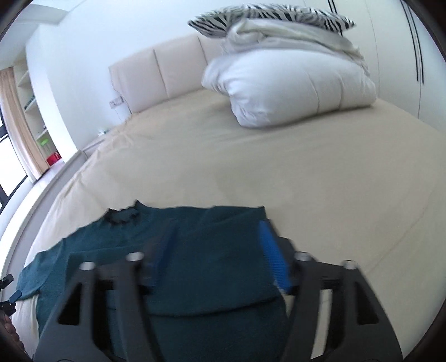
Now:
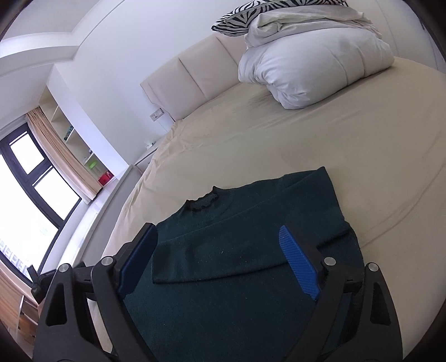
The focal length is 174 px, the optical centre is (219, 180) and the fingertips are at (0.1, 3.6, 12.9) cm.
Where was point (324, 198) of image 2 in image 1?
[255, 247]
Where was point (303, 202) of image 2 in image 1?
[228, 247]
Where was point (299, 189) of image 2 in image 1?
[227, 229]
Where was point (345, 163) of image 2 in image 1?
[291, 205]
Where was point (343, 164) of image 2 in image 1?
[288, 206]
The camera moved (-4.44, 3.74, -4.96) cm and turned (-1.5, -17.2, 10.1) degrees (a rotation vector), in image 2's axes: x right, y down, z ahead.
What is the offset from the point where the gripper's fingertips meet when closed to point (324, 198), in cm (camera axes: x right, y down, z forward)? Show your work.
Same point in image 1: (255, 247)
Lens distortion: significant, but it mostly cancels in the depth
With the camera's turn undone = (255, 247) rotated by (1.5, 17.2, -10.1) degrees = (327, 237)
Disparity in y = 237 − 198 = 39 px
Pixels from centre = 237 − 180 = 57 px
Depth = (focal length × move down − pixels from centre × move ahead) ÷ disparity = (174 × 3.74 − 57 × (-4.96)) ÷ 39 = (650.76 − (-282.72)) ÷ 39 = 933.48 ÷ 39 = 23.9 cm
Right of the camera ≈ 16.7 cm
Down from the camera ≈ 2.9 cm
From the fingertips = (right, down, depth) − fingertips = (16.7, 2.9, 23.9) − (0.1, 3.6, 12.9) = (16.6, -0.7, 11.0) cm
Between the fingers? no
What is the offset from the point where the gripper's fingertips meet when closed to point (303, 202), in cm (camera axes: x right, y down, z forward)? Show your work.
Same point in image 1: (228, 247)
Lens distortion: small
With the camera's turn undone = (228, 247) rotated by (1.5, 17.2, -10.1) degrees = (295, 239)
Disparity in y = 239 − 202 = 37 px
Pixels from centre = 239 − 180 = 59 px
Depth = (focal length × move down − pixels from centre × move ahead) ÷ disparity = (174 × 3.74 − 59 × (-4.96)) ÷ 37 = (650.76 − (-292.64)) ÷ 37 = 943.4 ÷ 37 = 25.5 cm
Right of the camera ≈ 13.6 cm
Down from the camera ≈ 3.5 cm
From the fingertips = (right, down, depth) − fingertips = (13.6, 3.5, 25.5) − (0.1, 3.6, 12.9) = (13.5, -0.1, 12.6) cm
Between the fingers? no
